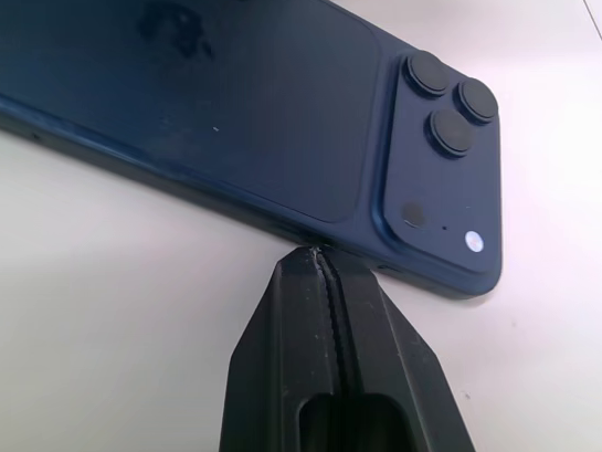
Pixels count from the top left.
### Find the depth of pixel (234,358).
7 centimetres

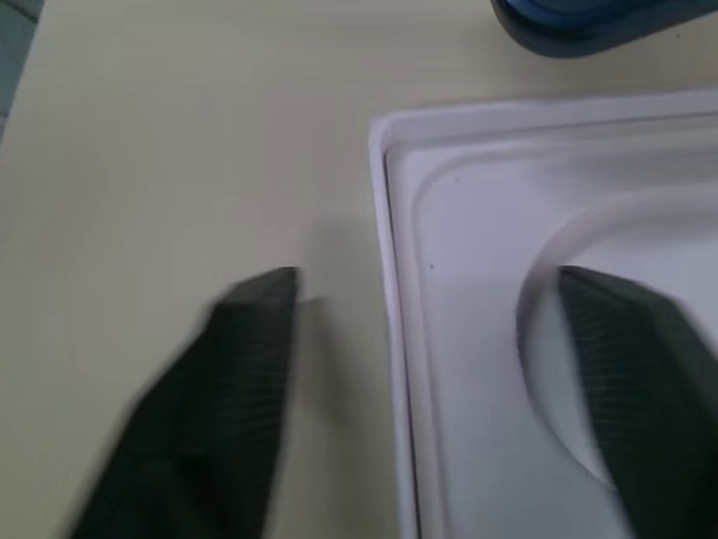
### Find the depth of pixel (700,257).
11 centimetres

